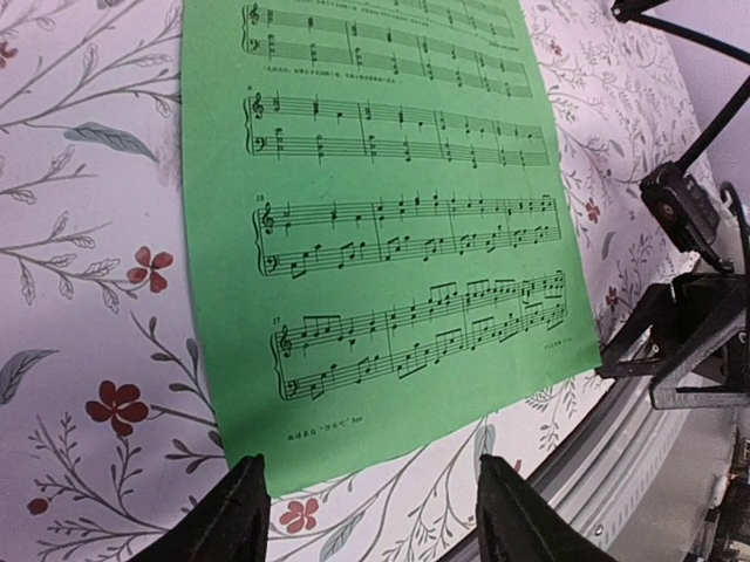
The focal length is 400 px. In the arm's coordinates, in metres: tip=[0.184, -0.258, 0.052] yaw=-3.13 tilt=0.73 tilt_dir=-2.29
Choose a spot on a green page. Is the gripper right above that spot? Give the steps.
Green page: at (389, 287)
Where the gripper would land: (305, 428)
Gap right in the image ≈ 0.036 m
Gap up in the image ≈ 0.052 m
Image right, in the arm's axes = (cos(yaw), sin(yaw)) = (cos(-3.13), sin(-3.13)) = (-1.000, -0.012)
Image up, in the arm's axes = (-sin(yaw), cos(yaw)) = (0.012, -1.000)
Move = gap right × image right + gap up × image up = 0.036 × (-1.000, -0.012) + 0.052 × (0.012, -1.000) = (-0.035, -0.052) m
Target = tip + move = (0.184, -0.258) + (-0.035, -0.052) = (0.149, -0.310) m
Length of the move = √((-0.035)² + (-0.052)²) = 0.063 m
Lined up (within 0.02 m)? 0.063 ≥ 0.02, so no
